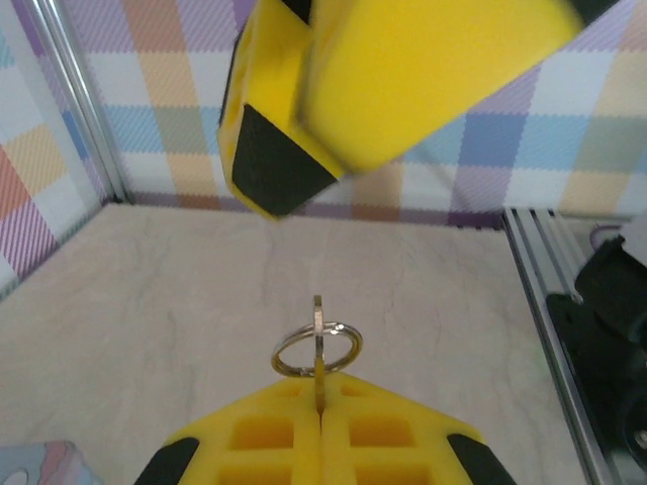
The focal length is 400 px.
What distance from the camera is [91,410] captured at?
0.410 metres

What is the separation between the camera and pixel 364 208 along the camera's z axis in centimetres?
73.7

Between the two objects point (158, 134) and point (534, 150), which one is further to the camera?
point (158, 134)

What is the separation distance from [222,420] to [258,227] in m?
0.605

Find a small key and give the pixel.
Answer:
(318, 338)

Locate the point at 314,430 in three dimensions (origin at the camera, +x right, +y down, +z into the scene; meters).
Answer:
(0.000, 0.031, 0.066)

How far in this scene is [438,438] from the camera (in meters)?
0.062

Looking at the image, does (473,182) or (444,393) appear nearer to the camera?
(444,393)

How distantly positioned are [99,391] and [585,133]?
2.415ft

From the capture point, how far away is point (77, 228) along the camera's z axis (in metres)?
0.710

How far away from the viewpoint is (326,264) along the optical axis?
0.583m

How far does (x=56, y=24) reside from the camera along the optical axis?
608 mm

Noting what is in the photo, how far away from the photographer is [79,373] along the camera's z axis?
0.448 m

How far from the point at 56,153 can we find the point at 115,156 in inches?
4.30

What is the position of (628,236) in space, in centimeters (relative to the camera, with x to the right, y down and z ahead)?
(27.6, -0.6, 35.0)

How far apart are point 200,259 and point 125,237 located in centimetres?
15.2

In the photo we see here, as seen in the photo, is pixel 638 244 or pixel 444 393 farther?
pixel 444 393

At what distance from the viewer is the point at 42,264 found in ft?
2.000
